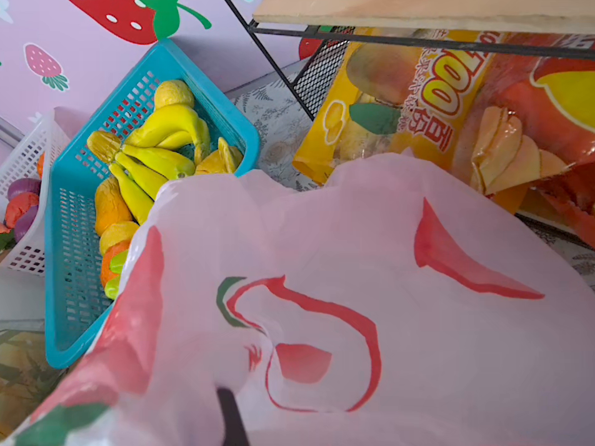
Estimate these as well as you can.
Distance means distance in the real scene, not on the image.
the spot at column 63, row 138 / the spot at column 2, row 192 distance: 18.9cm
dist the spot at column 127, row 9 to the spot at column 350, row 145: 40.1cm
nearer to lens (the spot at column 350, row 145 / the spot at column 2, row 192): the spot at column 350, row 145
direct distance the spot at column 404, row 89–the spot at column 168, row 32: 39.4cm
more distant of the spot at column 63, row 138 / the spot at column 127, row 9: the spot at column 63, row 138
